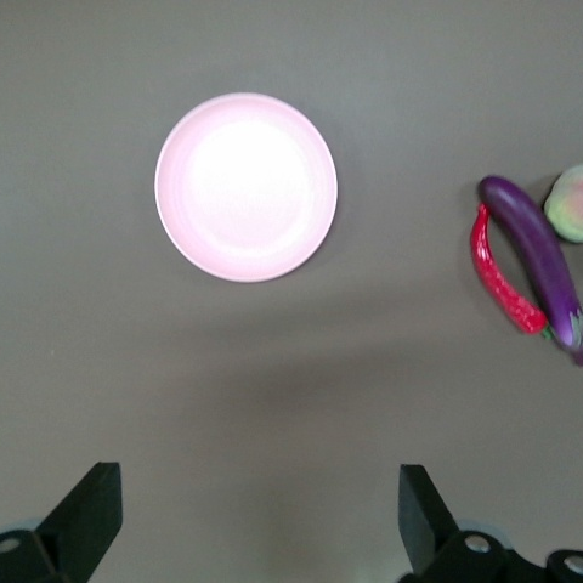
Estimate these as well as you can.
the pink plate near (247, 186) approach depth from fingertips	37 centimetres
